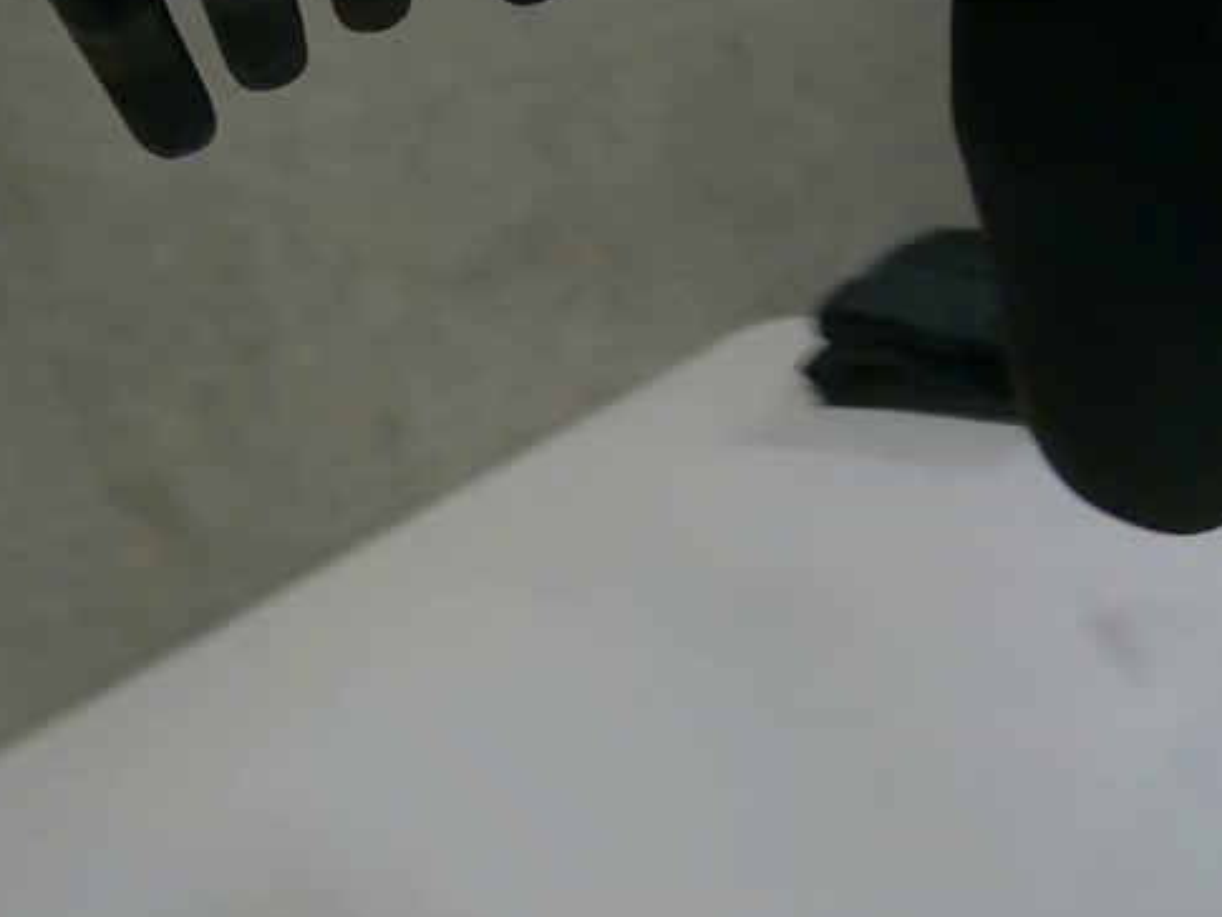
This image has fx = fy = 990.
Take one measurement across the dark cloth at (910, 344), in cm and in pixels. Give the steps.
Physical size ≈ 11.7 cm
Opposite edges: (910, 245), (910, 409)
Apparent size = 409 - 245 = 164 px
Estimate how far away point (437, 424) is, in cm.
78.7
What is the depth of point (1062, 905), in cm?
29.2
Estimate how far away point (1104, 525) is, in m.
0.470
